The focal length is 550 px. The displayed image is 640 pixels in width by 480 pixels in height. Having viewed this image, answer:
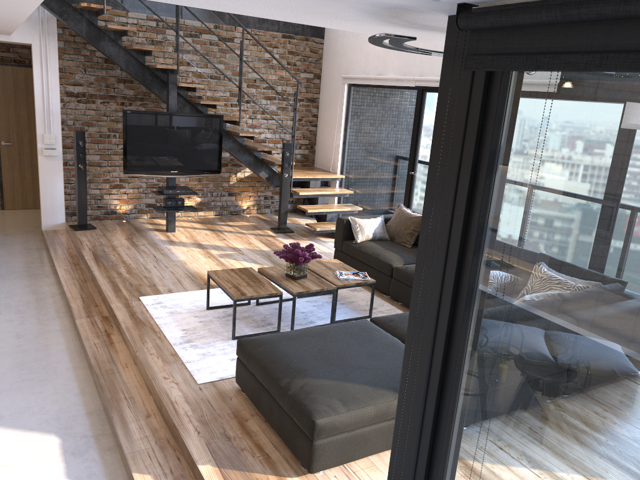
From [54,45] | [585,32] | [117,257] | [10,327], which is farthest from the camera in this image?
[54,45]

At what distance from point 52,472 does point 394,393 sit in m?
1.89

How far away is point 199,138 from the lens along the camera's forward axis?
22.4 feet

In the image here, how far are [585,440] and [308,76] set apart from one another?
7.93m

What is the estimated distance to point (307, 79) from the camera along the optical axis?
839 centimetres

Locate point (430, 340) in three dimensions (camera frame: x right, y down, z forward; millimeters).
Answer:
(269, 224, 1350)

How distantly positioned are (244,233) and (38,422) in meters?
4.24

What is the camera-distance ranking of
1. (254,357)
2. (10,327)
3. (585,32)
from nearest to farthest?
(585,32) → (254,357) → (10,327)

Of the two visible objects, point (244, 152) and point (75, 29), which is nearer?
point (75, 29)

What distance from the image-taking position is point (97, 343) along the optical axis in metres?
4.23

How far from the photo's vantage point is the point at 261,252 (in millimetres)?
6565

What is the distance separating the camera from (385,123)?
730 cm

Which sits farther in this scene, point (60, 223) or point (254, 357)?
point (60, 223)

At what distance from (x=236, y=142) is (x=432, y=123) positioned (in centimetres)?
269

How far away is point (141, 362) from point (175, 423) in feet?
2.59

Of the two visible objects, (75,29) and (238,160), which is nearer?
(75,29)

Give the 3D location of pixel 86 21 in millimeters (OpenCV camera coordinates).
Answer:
(-2656, -2582, 6304)

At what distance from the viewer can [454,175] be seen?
1.24 m

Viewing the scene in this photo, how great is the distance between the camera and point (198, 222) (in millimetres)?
7772

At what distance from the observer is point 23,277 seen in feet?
18.7

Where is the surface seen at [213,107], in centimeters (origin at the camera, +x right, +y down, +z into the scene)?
(-134, -178, 699)

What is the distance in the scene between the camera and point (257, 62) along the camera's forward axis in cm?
692

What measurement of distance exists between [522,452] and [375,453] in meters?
1.90
